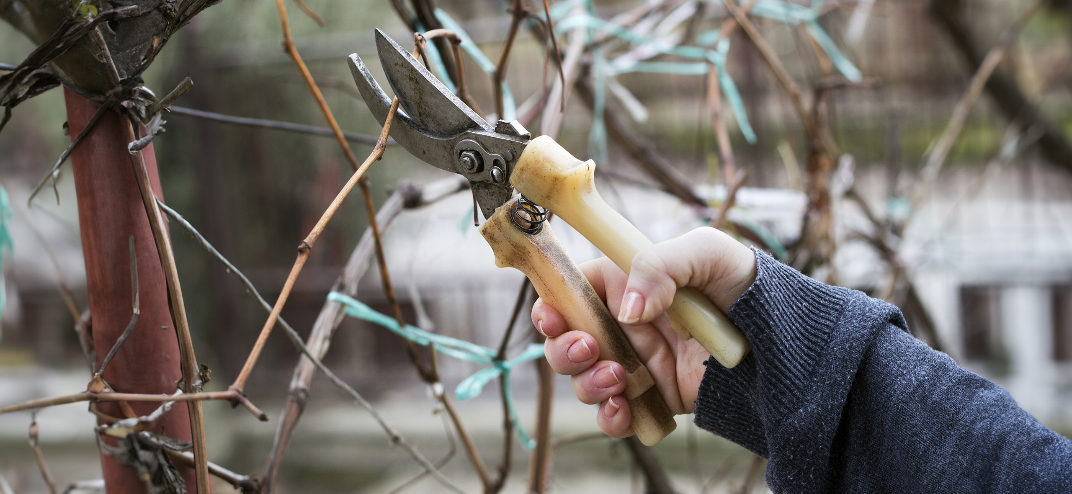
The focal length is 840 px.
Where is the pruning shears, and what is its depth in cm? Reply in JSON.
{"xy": [526, 219], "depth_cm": 38.5}
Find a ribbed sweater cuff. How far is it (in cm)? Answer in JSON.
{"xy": [775, 353], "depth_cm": 37.8}
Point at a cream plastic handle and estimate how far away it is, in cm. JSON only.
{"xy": [579, 313], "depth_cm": 40.5}
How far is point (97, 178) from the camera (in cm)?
33.3
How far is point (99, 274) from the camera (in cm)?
34.0
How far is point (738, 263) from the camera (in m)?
0.40
